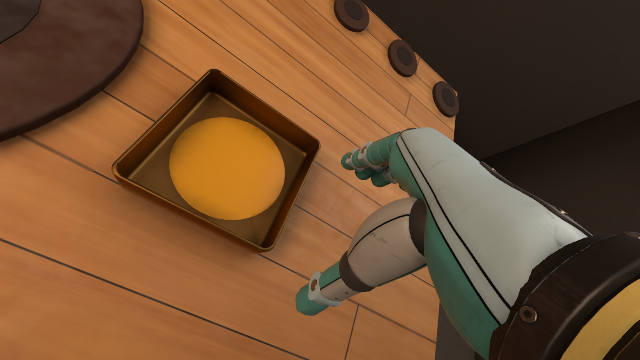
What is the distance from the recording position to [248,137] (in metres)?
0.455

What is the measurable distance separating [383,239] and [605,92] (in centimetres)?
149.8

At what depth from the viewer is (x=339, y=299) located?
5.39 inches

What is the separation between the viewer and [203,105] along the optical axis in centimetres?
43.5

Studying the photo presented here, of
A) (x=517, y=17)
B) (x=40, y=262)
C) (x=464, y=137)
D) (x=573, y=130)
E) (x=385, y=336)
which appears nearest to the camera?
(x=40, y=262)

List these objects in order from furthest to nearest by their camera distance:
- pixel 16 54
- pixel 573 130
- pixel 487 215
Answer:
pixel 573 130
pixel 16 54
pixel 487 215

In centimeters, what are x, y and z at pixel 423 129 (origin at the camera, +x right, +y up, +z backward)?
(5.4, 2.6, -12.7)

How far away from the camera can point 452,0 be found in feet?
3.039

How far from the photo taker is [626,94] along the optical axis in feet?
3.194

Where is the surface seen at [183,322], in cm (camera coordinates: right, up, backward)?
(-18.5, -19.3, -32.9)

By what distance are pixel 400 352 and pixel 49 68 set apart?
731 millimetres

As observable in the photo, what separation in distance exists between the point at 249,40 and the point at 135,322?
550mm

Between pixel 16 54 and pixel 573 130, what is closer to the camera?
pixel 16 54

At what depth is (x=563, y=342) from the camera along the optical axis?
0.154 ft

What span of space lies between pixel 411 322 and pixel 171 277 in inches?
18.28

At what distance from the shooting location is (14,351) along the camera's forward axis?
0.835 feet

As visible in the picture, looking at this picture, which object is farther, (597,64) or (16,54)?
(597,64)

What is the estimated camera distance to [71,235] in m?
0.303

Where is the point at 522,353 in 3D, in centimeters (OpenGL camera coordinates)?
(4.2, -3.6, -5.1)

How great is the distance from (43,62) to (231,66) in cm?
26.6

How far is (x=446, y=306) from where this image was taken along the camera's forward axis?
7.7 centimetres

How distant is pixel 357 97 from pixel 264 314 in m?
0.552
